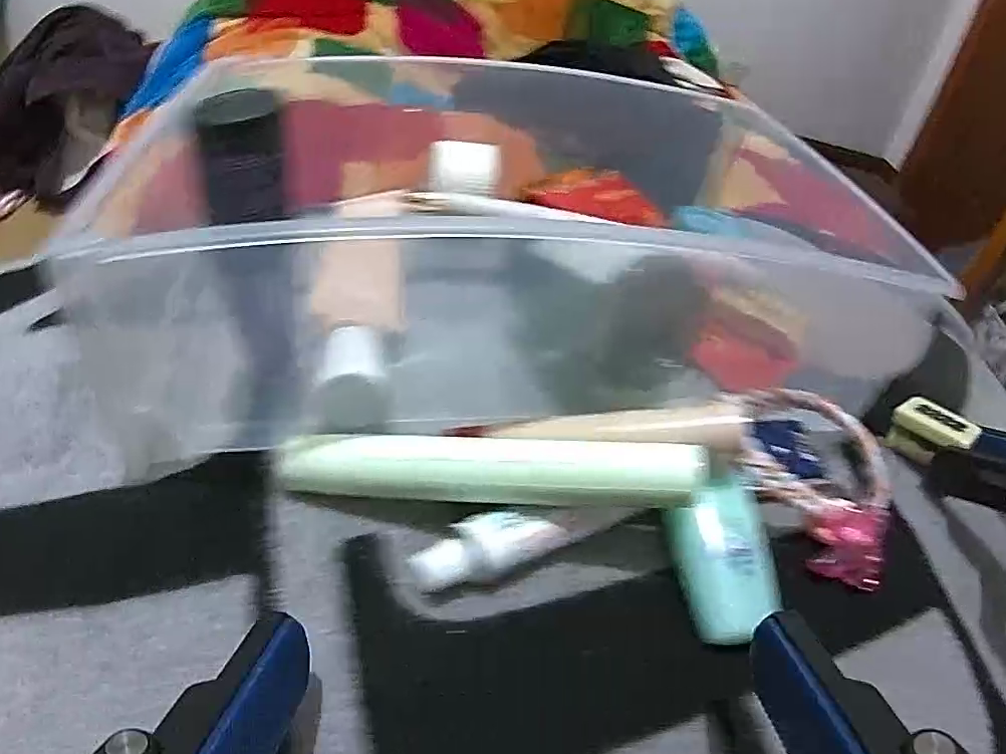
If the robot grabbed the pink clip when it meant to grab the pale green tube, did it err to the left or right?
right
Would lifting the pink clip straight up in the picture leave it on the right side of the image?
yes
